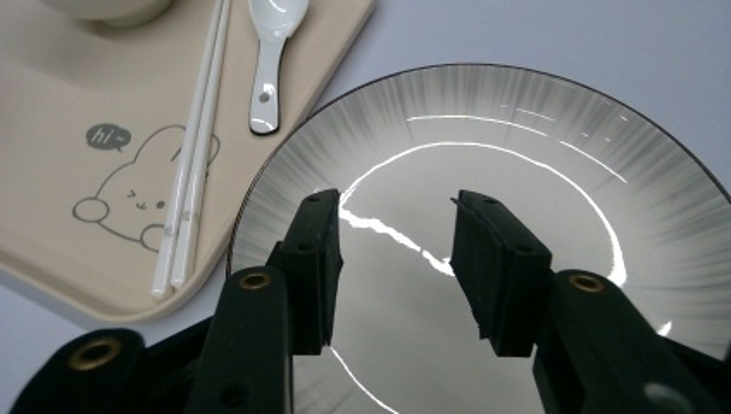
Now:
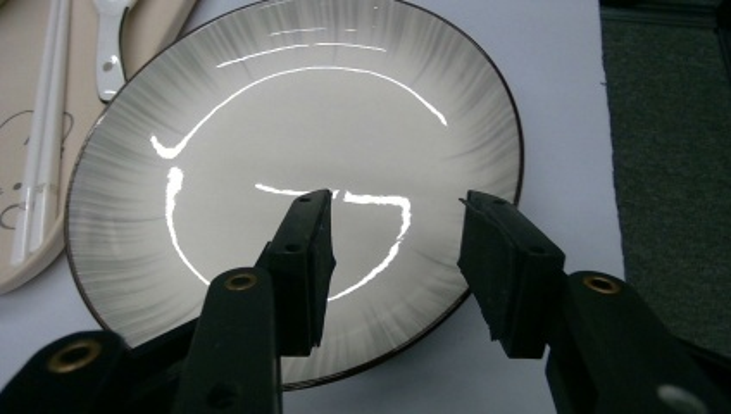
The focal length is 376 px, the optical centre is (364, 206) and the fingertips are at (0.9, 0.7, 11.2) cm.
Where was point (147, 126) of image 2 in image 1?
[305, 176]
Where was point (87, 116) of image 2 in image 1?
[234, 143]
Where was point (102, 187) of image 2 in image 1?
[259, 238]
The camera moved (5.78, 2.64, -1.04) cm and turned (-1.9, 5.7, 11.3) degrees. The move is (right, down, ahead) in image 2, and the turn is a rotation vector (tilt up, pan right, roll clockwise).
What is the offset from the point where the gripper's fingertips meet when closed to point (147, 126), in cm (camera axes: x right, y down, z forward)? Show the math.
Match in image 1: (305, 176)
Lens distortion: small
Corrected for the turn = (305, 176) rotated by (1.9, -5.7, -11.3) degrees = (260, 179)
Disparity in x = 260 - 147 = 113 px
Pixels from centre = 260 - 364 = -104 px
Depth = (focal length · move right - pixels from centre · move ahead) / disparity = (376 · 5.78 - (-104) · (-1.04)) / 113 = (2173.28 - 108.16) / 113 = 2065.12 / 113 = 18.3 cm
Right of the camera = (x - centre x) · depth / focal length = (147 - 364) · 18.3 / 376 = -10.6 cm
Down from the camera = (y - centre y) · depth / focal length = (126 - 206) · 18.3 / 376 = -3.9 cm
Offset = (right, down, depth) - fingertips = (-10.6, -3.9, 18.3) - (0.9, 0.7, 11.2) = (-11.5, -4.6, 7.1) cm
Between the fingers? no
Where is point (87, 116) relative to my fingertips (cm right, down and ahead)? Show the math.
Match in image 1: (234, 143)
Lens distortion: small
Corrected for the turn = (234, 143) rotated by (1.9, -5.7, -11.3) degrees = (178, 159)
Disparity in x = 178 - 87 = 91 px
Pixels from centre = 178 - 364 = -186 px
Depth = (focal length · move right - pixels from centre · move ahead) / disparity = (376 · 5.78 - (-186) · (-1.04)) / 91 = (2173.28 - 193.44) / 91 = 1979.84 / 91 = 21.8 cm
Right of the camera ≈ -16.3 cm
Down from the camera ≈ -5.3 cm
Offset = (right, down, depth) - fingertips = (-16.3, -5.3, 21.8) - (0.9, 0.7, 11.2) = (-17.2, -6.0, 10.6) cm
Between the fingers? no
